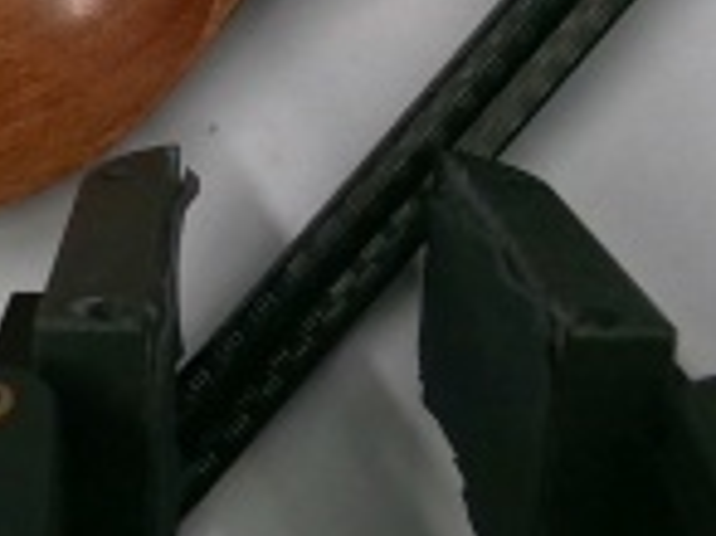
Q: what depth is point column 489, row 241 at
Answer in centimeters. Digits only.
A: 7.9
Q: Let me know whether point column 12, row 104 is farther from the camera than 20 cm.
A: No.
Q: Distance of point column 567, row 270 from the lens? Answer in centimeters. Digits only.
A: 7.5
